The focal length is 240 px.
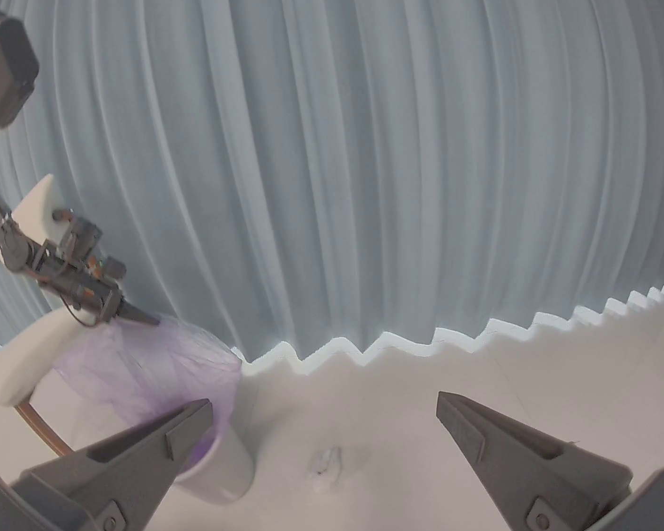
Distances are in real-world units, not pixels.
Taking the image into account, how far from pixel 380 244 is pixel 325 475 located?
59.3 centimetres

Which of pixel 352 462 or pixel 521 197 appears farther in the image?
pixel 521 197

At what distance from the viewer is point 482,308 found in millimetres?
732

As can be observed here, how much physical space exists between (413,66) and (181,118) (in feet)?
1.76

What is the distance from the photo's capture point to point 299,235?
668mm

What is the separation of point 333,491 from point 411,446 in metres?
0.22

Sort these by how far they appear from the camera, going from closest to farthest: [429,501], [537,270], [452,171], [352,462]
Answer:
[429,501]
[352,462]
[452,171]
[537,270]

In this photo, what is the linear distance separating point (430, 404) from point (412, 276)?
1.219 feet

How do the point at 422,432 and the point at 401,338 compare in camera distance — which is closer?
the point at 422,432

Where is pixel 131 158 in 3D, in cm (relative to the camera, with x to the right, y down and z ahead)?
(-53.3, -29.4, 51.7)

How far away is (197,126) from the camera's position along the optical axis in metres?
0.51

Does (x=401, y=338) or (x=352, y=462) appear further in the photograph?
(x=401, y=338)

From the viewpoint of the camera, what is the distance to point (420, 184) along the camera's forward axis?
1.874ft

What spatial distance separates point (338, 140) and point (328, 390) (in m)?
0.68

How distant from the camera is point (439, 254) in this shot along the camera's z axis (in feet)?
2.08

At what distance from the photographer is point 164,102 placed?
1.446ft

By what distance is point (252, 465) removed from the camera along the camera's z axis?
0.47 metres

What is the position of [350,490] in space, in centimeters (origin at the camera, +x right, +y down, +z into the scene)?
(4.4, 50.0, 42.3)

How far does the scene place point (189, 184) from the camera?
0.54 meters

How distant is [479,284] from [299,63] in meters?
0.78

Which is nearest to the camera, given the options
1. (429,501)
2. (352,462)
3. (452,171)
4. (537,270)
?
(429,501)

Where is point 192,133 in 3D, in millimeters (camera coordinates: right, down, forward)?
(-334, -323, 509)

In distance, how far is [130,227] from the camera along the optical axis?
672 millimetres
